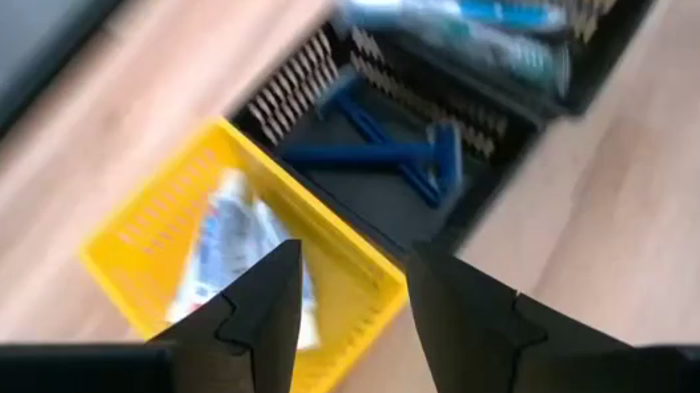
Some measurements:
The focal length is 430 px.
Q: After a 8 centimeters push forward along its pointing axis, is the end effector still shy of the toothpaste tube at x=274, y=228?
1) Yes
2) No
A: 1) Yes
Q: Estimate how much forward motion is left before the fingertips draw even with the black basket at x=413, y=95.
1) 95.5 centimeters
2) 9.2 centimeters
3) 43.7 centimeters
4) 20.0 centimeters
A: 4) 20.0 centimeters
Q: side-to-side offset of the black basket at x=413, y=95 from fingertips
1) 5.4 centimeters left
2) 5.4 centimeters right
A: 2) 5.4 centimeters right
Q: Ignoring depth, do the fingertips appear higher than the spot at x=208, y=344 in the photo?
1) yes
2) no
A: 1) yes
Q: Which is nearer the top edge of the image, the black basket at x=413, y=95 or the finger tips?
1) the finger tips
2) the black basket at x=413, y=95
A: 2) the black basket at x=413, y=95
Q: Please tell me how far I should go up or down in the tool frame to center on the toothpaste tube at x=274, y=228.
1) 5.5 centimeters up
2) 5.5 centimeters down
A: 2) 5.5 centimeters down
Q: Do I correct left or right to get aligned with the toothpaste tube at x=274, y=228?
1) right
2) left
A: 2) left
